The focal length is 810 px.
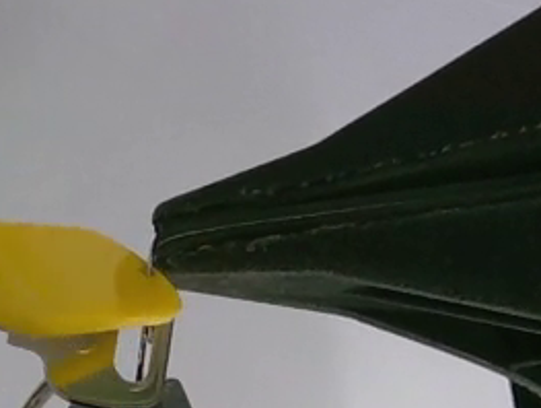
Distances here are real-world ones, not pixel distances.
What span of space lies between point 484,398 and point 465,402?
0.057ft

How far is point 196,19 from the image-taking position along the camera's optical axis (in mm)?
732

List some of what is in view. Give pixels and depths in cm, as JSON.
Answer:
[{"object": "yellow key", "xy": [35, 279], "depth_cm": 11.7}]

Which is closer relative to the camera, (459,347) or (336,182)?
(336,182)

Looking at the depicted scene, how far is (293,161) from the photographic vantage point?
13.4 centimetres

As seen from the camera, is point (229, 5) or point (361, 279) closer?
point (361, 279)

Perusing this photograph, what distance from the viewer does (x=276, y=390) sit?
2.341ft

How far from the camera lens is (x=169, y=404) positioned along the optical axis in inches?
4.64

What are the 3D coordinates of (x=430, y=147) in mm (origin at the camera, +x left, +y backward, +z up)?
(-24, -130, 8)

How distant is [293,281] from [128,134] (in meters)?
0.593

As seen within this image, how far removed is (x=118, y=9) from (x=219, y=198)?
2.044 feet

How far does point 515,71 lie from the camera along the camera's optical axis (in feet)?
0.437

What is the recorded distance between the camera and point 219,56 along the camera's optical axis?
0.733m

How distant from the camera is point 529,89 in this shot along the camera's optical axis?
13.1 centimetres

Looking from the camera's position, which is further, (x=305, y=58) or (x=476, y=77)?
(x=305, y=58)

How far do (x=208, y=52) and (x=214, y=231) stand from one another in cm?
61.6

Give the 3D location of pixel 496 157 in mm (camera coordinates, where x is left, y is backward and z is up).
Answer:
(-33, -129, 7)

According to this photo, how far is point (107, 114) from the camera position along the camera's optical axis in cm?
70.8
